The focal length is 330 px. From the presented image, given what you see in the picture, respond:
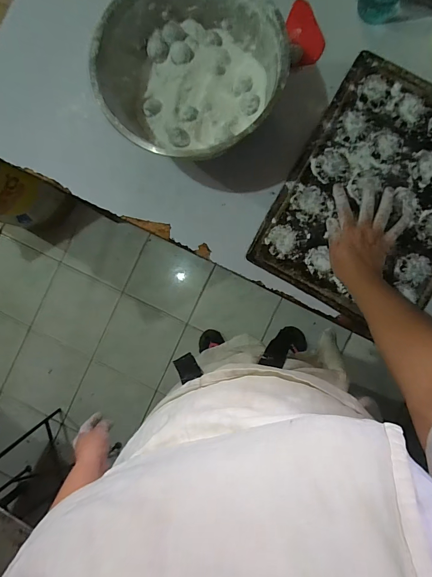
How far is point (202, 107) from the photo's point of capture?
0.595m

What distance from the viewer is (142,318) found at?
1468mm

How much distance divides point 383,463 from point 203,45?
68.5 cm

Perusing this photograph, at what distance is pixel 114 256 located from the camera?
55.57 inches

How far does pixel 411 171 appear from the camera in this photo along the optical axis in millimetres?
598

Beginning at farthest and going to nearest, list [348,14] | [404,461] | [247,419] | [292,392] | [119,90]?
[348,14] → [119,90] → [292,392] → [247,419] → [404,461]

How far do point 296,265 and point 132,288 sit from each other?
965mm

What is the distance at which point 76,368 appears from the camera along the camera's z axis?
1.421 meters

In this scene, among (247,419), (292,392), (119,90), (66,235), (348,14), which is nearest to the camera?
(247,419)

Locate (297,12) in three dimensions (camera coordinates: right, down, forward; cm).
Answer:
(16.0, -53.6, 64.7)

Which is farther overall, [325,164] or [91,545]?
[325,164]

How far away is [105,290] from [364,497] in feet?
4.500

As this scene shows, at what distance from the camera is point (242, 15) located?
0.568 m

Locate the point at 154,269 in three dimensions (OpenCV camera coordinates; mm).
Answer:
(-258, -78, 1443)

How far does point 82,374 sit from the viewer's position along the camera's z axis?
55.35 inches

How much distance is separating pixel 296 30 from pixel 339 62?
11.4cm

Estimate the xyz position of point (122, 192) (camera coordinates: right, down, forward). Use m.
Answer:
(-0.182, -0.188, 0.678)

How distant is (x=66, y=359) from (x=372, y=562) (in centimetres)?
146.0

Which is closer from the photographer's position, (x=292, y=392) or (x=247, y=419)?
(x=247, y=419)

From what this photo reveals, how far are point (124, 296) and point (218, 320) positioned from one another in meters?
0.413

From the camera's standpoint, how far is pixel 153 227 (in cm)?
66.2

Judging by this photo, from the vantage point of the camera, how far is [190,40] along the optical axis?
23.83 inches

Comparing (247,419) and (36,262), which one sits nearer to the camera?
(247,419)
